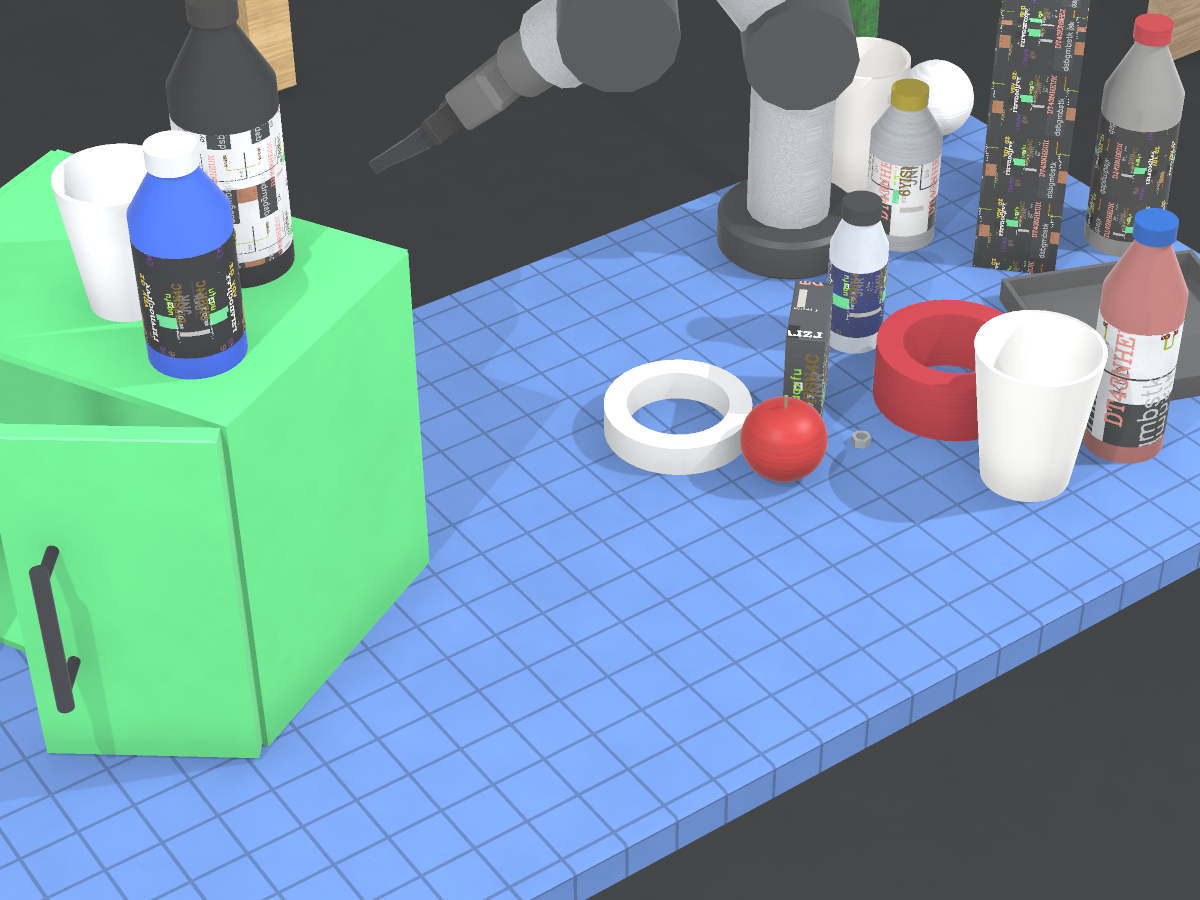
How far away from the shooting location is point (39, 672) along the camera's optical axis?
1.46 meters

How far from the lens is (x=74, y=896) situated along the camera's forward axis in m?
1.41

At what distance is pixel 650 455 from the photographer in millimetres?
1716

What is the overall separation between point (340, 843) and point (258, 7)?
105.62 inches

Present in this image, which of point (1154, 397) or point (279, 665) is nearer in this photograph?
point (279, 665)

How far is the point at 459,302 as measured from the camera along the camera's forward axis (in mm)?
1898

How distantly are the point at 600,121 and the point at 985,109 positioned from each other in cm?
64.2

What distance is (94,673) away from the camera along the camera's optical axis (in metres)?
1.46

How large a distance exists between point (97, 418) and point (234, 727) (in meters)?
0.34

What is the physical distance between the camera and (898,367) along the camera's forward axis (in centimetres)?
174.2

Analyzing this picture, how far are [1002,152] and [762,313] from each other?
22.6 cm

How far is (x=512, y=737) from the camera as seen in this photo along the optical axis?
151.2cm

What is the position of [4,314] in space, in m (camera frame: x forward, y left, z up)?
(1.441, 0.361, 0.082)

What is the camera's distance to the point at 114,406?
5.623ft

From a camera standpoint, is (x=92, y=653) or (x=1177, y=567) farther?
(x=1177, y=567)

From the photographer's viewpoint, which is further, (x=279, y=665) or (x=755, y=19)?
(x=755, y=19)

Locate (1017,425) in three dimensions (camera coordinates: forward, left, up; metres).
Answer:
(1.645, -0.289, 0.017)
